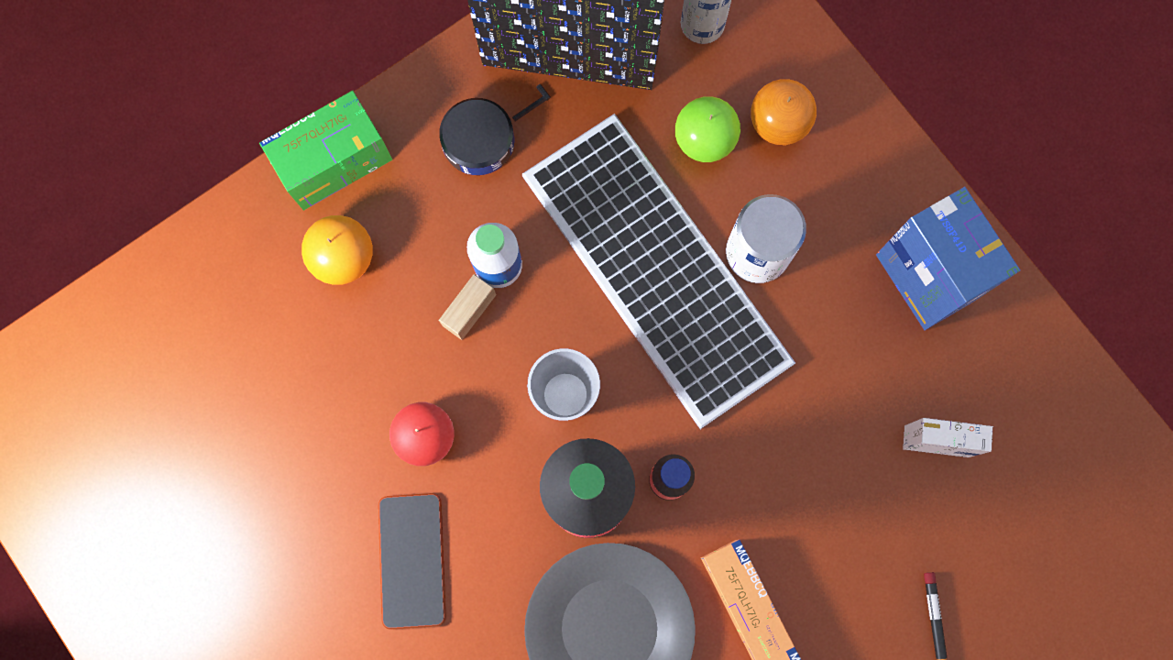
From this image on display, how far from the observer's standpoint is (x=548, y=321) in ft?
4.452

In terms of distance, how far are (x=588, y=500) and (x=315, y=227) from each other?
1.601 ft

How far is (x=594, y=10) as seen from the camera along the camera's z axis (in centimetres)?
122.5

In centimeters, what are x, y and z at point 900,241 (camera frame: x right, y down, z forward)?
(33.8, -9.5, 127.8)

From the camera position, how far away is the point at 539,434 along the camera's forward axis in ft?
4.374

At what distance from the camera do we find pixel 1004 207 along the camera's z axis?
2.257 metres

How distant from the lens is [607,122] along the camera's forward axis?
54.57 inches

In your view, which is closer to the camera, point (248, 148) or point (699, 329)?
point (699, 329)

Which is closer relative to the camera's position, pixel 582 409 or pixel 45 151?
pixel 582 409

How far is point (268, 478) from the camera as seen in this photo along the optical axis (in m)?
1.326

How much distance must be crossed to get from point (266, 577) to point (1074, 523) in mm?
892

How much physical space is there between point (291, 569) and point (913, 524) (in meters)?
0.687

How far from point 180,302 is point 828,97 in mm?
792

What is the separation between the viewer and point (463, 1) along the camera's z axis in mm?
2342

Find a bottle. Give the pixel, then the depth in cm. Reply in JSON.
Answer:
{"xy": [587, 487], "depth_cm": 101.3}

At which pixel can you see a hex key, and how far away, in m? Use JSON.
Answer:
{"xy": [534, 104], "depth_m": 1.399}

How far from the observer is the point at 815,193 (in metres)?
1.383

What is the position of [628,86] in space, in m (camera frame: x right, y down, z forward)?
(0.049, -0.288, 1.408)
